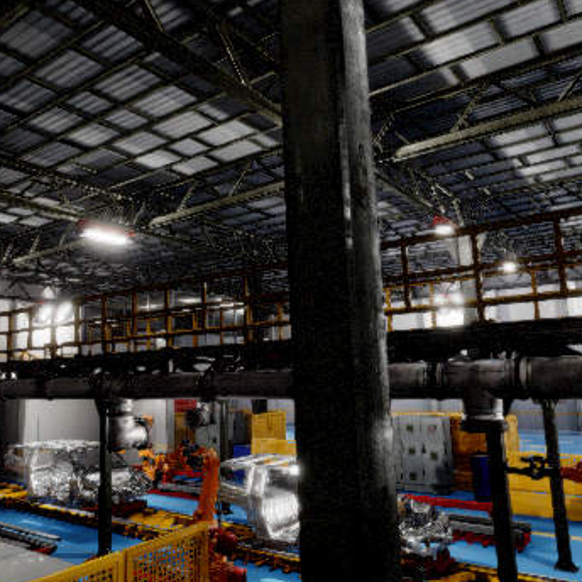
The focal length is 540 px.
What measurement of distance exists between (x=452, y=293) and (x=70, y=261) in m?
21.3

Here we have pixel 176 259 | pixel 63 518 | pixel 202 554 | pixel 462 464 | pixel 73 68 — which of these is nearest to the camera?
pixel 202 554

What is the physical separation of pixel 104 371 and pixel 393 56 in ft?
28.0

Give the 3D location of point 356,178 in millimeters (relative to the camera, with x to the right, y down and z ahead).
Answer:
(371, -660, 3206)

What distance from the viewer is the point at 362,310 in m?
3.07

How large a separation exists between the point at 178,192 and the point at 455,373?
11562mm

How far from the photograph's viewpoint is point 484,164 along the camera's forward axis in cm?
1526

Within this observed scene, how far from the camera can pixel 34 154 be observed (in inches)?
513

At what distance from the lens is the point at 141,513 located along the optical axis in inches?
547

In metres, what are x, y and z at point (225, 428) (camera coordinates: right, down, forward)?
(-1.81, 3.74, 14.58)

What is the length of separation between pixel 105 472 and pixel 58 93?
7.75m

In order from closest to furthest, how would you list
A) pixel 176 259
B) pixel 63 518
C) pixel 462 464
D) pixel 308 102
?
pixel 308 102 → pixel 63 518 → pixel 462 464 → pixel 176 259

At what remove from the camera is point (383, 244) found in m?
8.23

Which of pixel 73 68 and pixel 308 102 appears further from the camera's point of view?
pixel 73 68

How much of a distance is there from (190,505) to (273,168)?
9.78 meters

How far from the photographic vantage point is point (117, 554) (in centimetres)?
426

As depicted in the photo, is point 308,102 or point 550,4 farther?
point 550,4

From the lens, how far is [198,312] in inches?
613

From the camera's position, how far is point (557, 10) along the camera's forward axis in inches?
350

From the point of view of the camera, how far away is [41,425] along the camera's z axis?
2023 cm

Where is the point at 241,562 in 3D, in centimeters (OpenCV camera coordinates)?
(-101, 533, 1057)

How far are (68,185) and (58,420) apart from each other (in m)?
10.4

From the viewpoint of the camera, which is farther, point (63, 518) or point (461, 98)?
point (63, 518)
